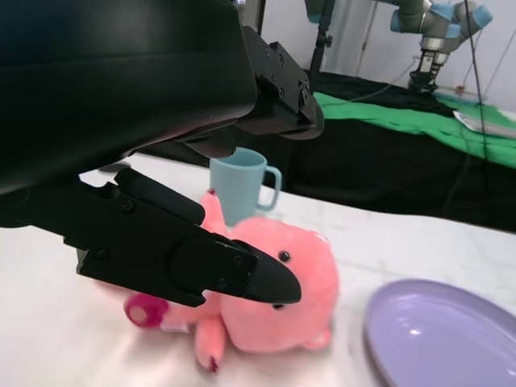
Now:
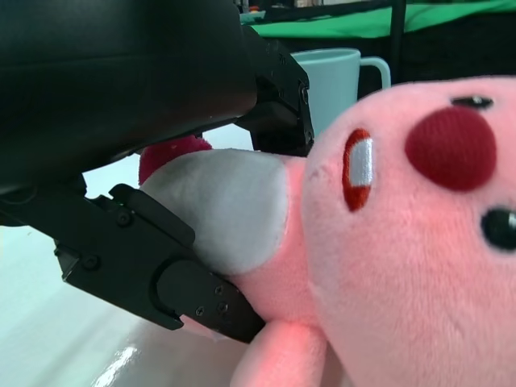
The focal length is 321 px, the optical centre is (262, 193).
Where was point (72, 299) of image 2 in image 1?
[78, 298]
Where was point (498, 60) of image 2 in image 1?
[364, 147]
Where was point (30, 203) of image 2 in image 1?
on the gripper
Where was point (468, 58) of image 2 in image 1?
[347, 142]
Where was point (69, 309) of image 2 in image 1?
[78, 303]
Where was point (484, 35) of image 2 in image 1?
[358, 129]
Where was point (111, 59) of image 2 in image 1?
on the gripper
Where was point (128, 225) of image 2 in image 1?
on the gripper
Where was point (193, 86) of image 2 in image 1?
on the gripper
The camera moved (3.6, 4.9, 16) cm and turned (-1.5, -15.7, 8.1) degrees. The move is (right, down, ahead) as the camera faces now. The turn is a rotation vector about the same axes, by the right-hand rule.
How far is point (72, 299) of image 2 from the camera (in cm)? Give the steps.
Same point in image 1: (78, 298)
Lens distortion: small
Without the rotation = (78, 298) rotated by (1.5, 15.7, -8.1) degrees = (196, 295)
Disparity in x = 196 − 72 = 124 px
Pixels from centre = 196 − 262 = -66 px
Depth = (focal length × move right − pixels from centre × move ahead) / disparity = (321 × 3.6 − (-66) × 16) / 124 = (1155.6 − (-1056)) / 124 = 2211.6 / 124 = 17.8 cm
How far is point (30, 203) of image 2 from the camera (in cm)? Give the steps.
Same point in image 1: it moves with the camera, so can't triangulate
Depth ≈ 6.8 cm
